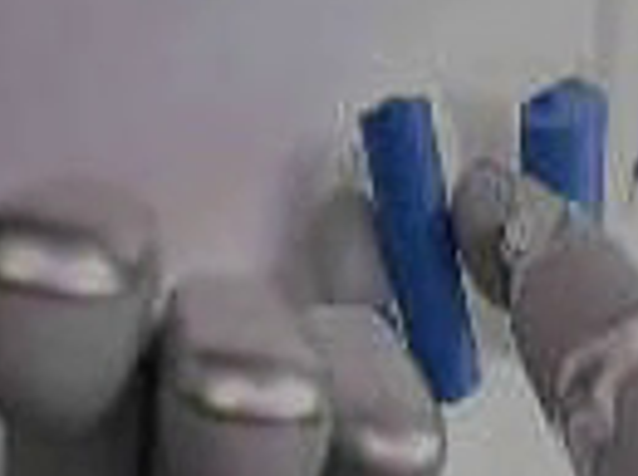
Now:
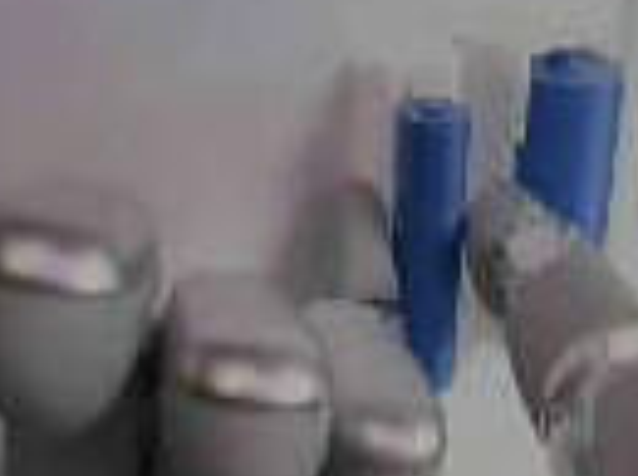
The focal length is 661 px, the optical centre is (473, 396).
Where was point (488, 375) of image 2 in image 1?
[493, 365]
